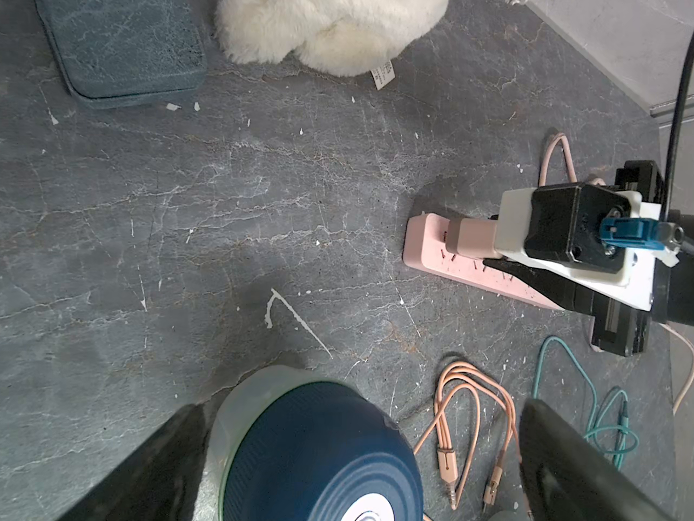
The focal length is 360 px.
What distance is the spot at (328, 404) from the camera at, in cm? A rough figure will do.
Somewhere near 17 centimeters.

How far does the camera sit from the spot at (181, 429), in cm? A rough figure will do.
About 9 centimeters from the camera.

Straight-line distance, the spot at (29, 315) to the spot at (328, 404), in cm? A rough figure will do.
I'd say 15 centimeters.

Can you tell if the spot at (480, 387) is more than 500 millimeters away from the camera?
No

